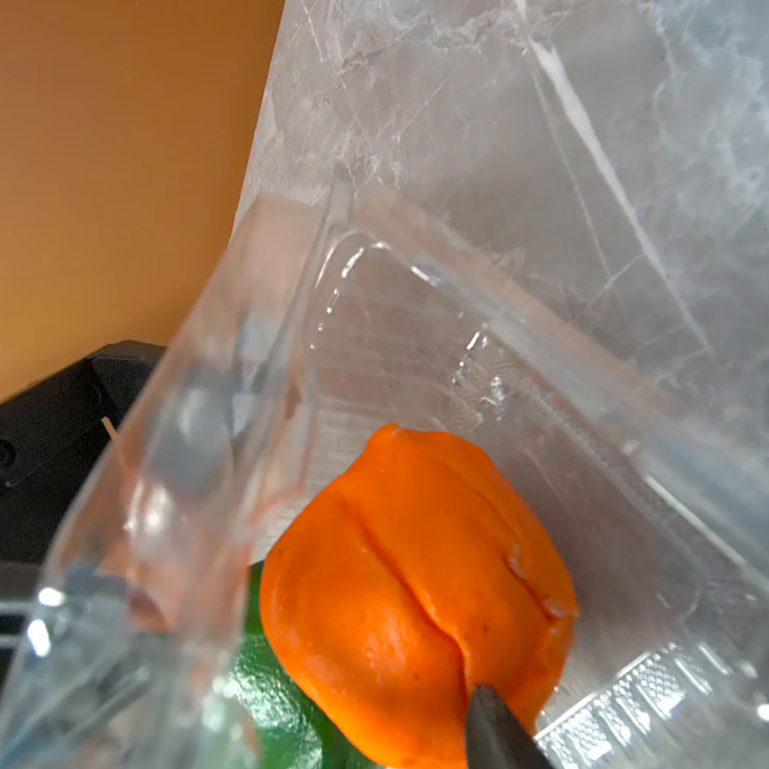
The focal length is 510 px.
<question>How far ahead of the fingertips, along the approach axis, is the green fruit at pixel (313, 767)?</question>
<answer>About 0.019 m.</answer>
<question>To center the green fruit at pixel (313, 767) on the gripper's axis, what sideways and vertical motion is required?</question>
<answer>0.006 m left, 0.046 m down.</answer>
